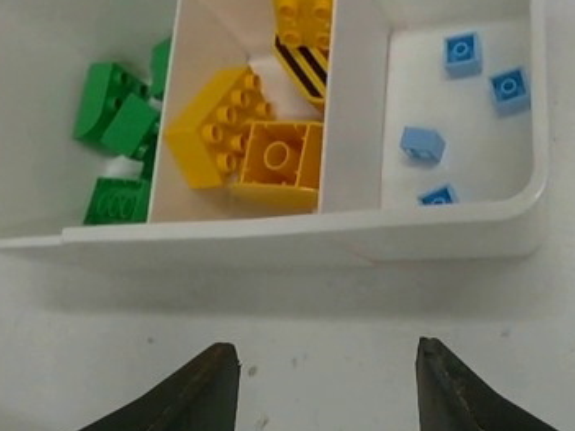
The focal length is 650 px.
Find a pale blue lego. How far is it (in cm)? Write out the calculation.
Location: (423, 145)
Edges: (402, 140), (444, 149)
Size in the image = sqrt((444 - 402)^2 + (149 - 140)^2) = 43 px
Actual size ≈ 2.0 cm
Depth = focal length * actual size / size in the image = 650 * 2.0 / 43 = 30.2 cm
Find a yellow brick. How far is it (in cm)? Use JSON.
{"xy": [205, 136], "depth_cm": 29.3}
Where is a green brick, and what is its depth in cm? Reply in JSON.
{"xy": [118, 200], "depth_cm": 36.5}
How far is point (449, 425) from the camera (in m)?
0.099
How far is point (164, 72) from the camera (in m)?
0.348
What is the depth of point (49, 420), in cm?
37.9
